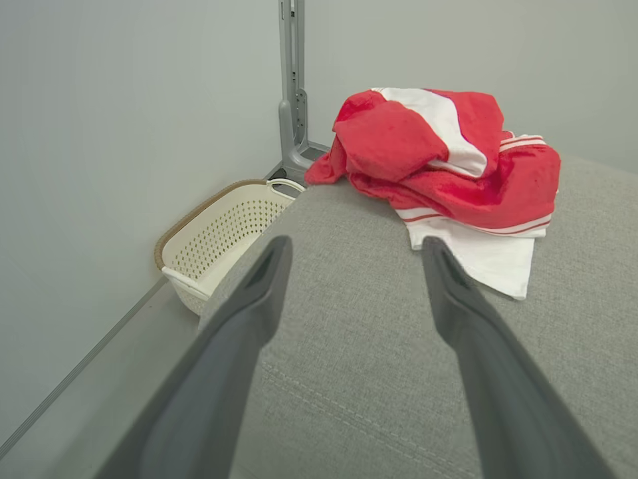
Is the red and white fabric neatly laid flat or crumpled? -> Crumpled
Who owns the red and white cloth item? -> Can't tell from the photo
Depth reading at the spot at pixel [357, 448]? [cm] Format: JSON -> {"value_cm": 22.7}
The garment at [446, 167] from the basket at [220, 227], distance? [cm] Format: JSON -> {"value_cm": 53.9}
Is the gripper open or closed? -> The gripper is open.
